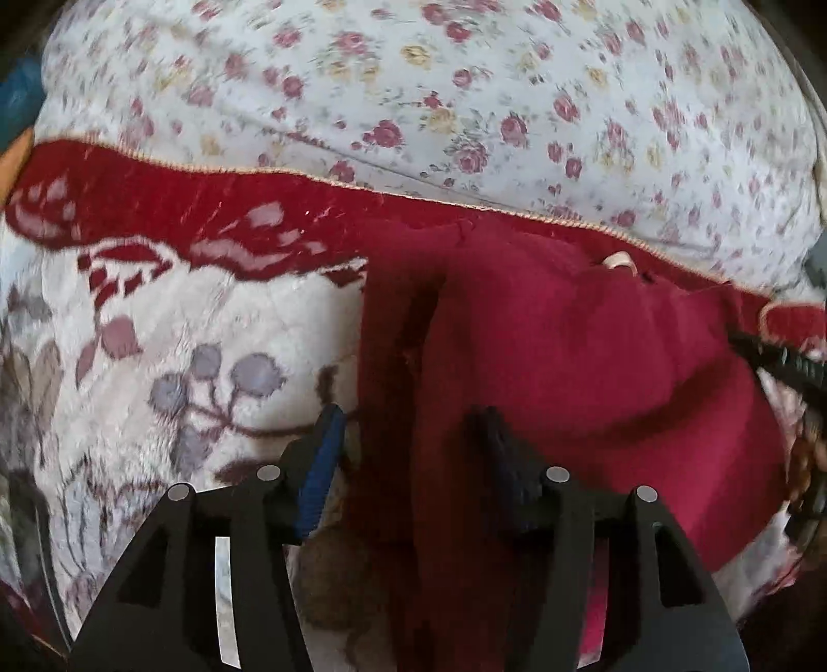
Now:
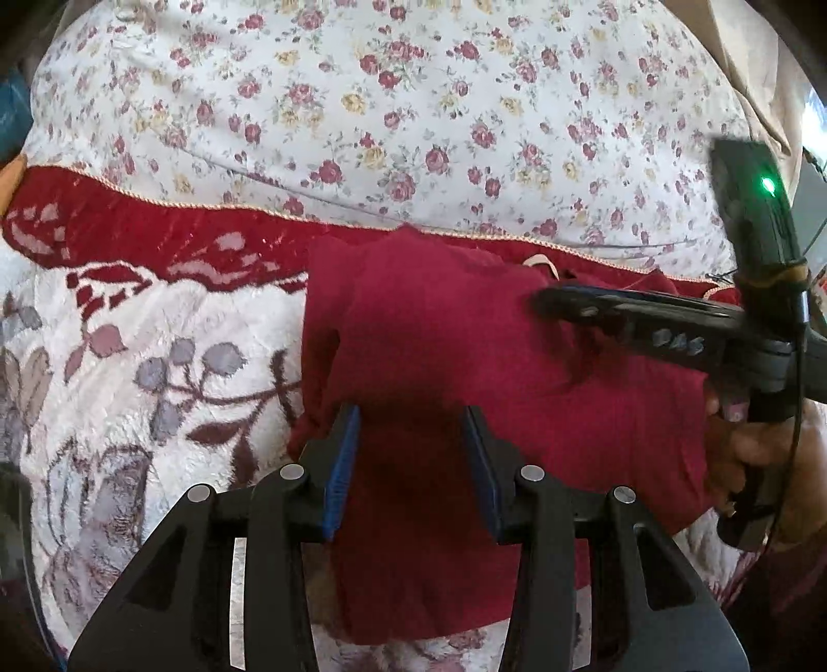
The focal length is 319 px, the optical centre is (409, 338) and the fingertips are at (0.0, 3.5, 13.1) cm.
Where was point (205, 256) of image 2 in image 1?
[236, 232]
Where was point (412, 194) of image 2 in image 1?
[483, 166]
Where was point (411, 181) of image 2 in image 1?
[483, 151]
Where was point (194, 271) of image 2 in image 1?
[221, 253]
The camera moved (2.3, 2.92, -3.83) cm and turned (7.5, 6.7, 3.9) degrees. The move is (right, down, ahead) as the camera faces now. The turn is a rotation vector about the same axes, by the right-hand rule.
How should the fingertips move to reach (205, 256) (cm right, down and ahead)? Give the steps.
In image 1: (236, 232)
Lens distortion: too large to triangulate
Depth ≈ 21.6 cm
Right of the camera ≈ -16.6 cm
Down from the camera ≈ -6.8 cm
From the fingertips = (right, down, depth) - fingertips = (-16.6, -6.8, 21.6) - (0.0, 3.5, 13.1) = (-16.6, -10.3, 8.5) cm
Between the fingers? no
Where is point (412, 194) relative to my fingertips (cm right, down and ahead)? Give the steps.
In image 1: (483, 166)
Lens distortion: too large to triangulate
Depth ≈ 31.1 cm
Right of the camera ≈ 0.4 cm
Down from the camera ≈ -15.2 cm
From the fingertips = (right, down, depth) - fingertips = (0.4, -15.2, 31.1) - (0.0, 3.5, 13.1) = (0.4, -18.7, 18.0) cm
Between the fingers? no
